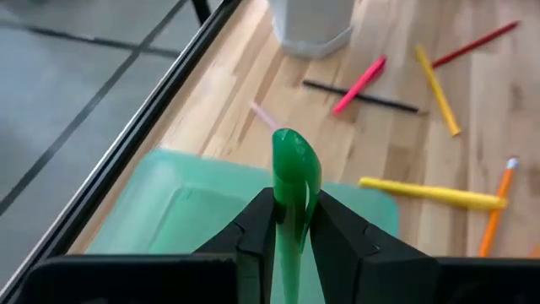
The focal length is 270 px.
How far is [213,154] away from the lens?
1.173 ft

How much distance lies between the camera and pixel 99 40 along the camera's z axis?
2.146 metres

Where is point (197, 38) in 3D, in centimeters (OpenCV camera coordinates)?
(-12.8, -20.1, 47.3)

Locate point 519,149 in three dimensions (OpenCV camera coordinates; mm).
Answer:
(281, -5, 307)

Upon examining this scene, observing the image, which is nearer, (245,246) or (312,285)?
(245,246)

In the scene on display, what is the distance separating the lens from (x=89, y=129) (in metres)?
1.624

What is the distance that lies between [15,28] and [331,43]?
3214 mm

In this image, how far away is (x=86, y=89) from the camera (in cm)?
183.5

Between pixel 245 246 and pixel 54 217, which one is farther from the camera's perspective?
pixel 54 217

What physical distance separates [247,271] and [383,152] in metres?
0.320

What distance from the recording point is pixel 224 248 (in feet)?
0.200

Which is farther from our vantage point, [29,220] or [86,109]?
[86,109]

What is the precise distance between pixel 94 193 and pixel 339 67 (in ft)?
1.235

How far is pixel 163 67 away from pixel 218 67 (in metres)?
1.596

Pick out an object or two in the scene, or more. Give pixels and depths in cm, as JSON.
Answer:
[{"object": "green pen", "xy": [294, 169], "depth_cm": 8.8}, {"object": "pale pink pen", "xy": [263, 116], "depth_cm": 37.9}, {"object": "dark pencil", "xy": [361, 95], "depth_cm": 37.4}]

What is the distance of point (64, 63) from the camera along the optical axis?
6.656 ft

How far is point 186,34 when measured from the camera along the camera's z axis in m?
2.033

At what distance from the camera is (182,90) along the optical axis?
1.410 ft
